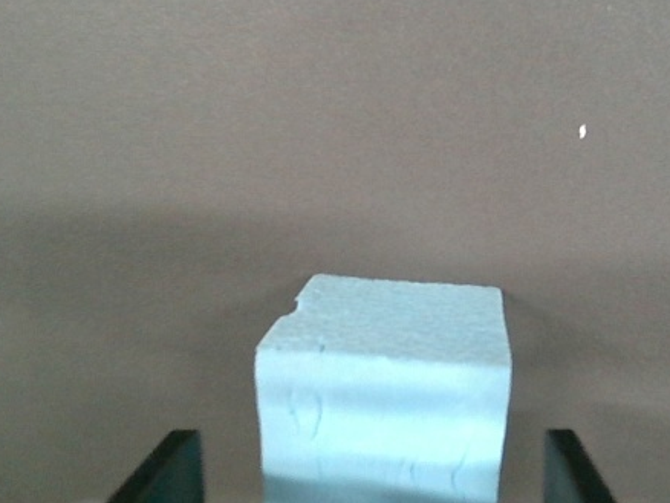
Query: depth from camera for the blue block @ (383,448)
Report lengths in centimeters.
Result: Somewhere near 12.9cm.
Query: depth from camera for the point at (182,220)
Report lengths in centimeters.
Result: Somewhere near 19.1cm.
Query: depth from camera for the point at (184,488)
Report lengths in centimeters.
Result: Somewhere near 14.7cm.
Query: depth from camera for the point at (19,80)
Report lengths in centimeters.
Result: Somewhere near 19.0cm.
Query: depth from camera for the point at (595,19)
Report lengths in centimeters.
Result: Somewhere near 15.4cm.
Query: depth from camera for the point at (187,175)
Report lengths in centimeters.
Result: Somewhere near 18.8cm.
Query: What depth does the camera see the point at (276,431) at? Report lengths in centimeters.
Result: 13.4cm, roughly.
